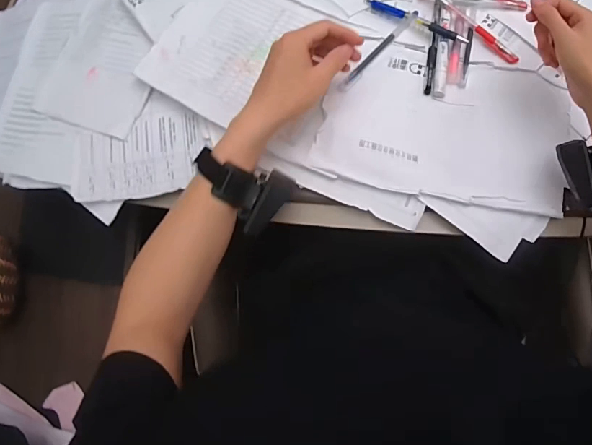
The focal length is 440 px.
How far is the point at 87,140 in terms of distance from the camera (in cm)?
51.3

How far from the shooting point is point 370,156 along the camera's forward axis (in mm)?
470

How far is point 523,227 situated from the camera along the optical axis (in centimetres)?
43.7

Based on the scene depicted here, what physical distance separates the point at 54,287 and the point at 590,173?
0.73 meters

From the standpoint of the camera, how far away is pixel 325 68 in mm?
424

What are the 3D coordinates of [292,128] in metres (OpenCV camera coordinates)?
(-0.005, -0.103, 0.485)

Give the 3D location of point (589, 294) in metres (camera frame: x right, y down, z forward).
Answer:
(0.404, 0.118, 0.522)

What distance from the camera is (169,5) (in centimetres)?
52.7

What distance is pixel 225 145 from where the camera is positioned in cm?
40.2

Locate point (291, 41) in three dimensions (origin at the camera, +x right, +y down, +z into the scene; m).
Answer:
(-0.007, -0.174, 0.405)

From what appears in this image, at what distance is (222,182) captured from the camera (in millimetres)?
403

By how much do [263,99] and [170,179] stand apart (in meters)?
0.17

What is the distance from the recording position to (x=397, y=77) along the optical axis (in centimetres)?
48.6

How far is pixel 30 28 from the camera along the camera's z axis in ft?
1.85
